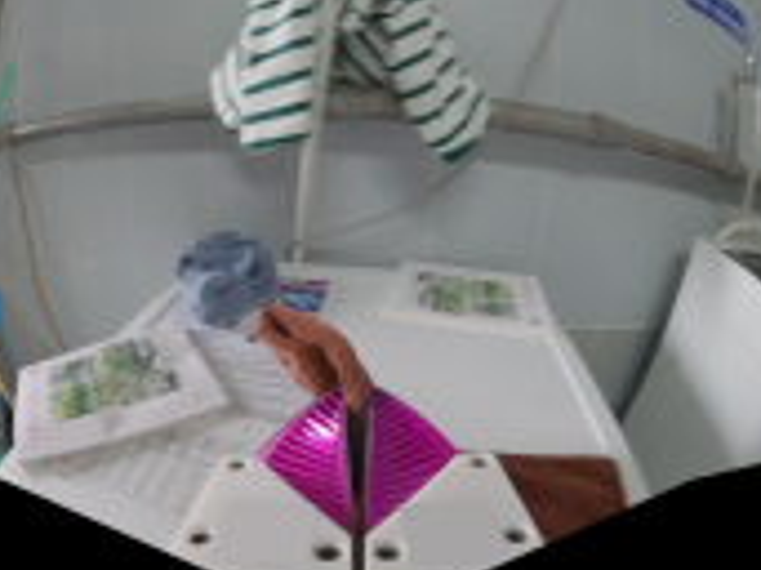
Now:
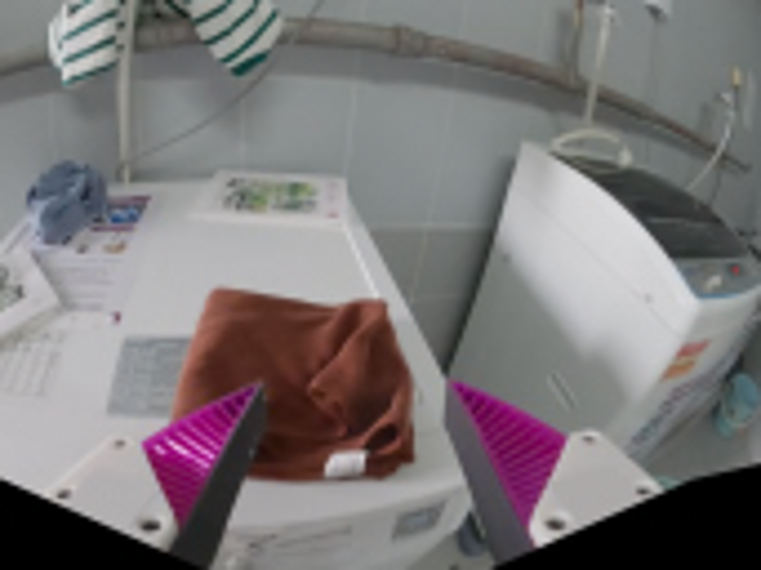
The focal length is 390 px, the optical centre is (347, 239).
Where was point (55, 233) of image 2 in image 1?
[218, 313]
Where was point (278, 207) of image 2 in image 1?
[477, 310]
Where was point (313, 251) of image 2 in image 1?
[523, 365]
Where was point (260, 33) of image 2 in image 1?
[470, 116]
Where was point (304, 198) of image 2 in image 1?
[502, 300]
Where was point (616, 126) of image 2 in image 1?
out of view
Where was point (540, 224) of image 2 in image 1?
[712, 327]
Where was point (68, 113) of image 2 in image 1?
[231, 177]
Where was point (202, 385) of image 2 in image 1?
hidden
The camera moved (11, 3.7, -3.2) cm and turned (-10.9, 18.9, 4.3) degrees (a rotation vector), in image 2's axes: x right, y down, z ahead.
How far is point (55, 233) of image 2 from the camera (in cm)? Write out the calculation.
Same point in image 1: (218, 313)
Lens distortion: too large to triangulate
Depth by eye ~ 44.6 cm
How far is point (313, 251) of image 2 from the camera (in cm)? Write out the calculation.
Same point in image 1: (523, 365)
Lens distortion: too large to triangulate
Depth by eye ~ 50.5 cm
